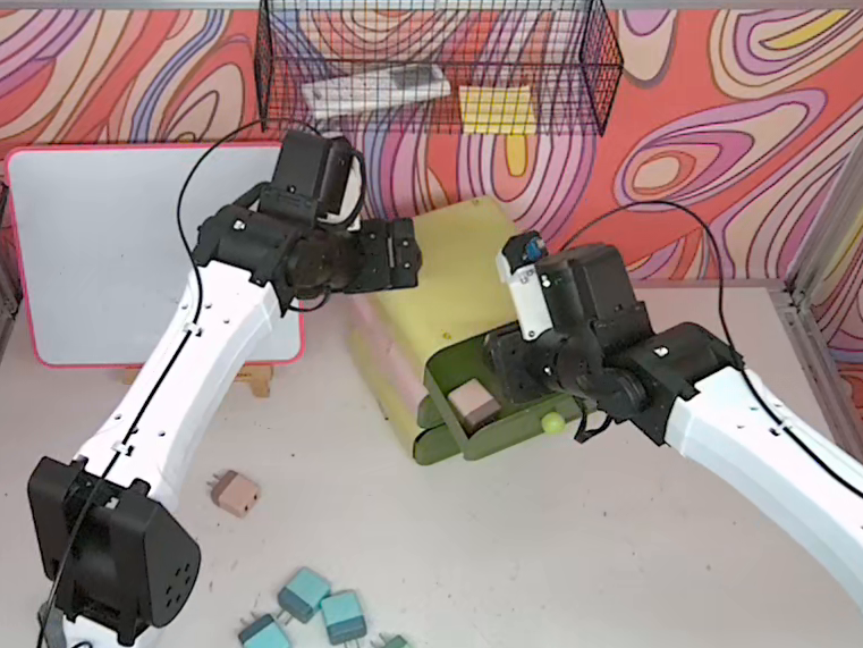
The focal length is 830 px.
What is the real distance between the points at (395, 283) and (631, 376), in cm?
26.6
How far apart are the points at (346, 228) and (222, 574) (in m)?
0.43
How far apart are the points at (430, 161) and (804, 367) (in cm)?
58.8
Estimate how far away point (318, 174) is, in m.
0.67
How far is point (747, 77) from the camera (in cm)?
101.6
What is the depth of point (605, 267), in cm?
62.7
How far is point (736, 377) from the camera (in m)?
0.57
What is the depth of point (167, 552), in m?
0.55
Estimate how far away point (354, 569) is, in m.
0.94
